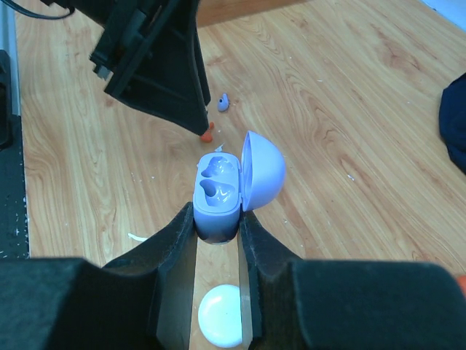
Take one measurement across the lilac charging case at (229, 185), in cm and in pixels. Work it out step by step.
Physical size ≈ 4.6 cm
Edges: (194, 220), (273, 144)
Size in pixels = √((273 - 194)² + (220 - 144)²) = 110 px
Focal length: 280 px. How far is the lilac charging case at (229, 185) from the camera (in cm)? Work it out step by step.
Depth = focal length · physical size / size in pixels = 280 · 4.6 / 110 = 11.7 cm
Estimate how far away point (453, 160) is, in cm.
34.1
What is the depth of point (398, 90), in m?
0.406
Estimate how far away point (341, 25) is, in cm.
49.0
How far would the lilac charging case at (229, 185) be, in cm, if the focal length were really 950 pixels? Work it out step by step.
Depth = focal length · physical size / size in pixels = 950 · 4.6 / 110 = 39.7 cm
